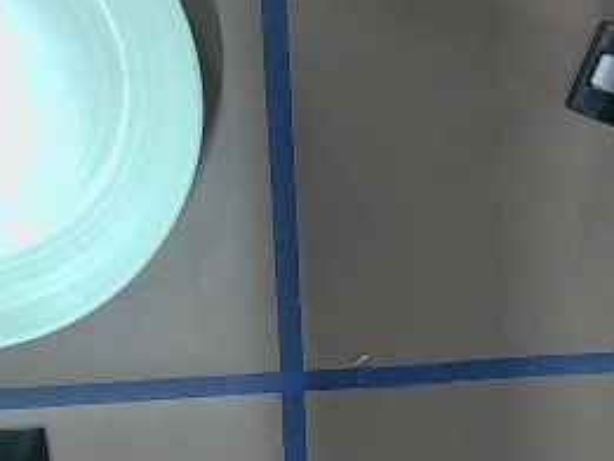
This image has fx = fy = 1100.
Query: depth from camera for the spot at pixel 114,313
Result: 456 mm
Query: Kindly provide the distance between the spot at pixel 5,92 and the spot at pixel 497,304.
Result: 216 mm
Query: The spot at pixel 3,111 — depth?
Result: 418 mm
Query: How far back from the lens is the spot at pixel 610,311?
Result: 466 mm
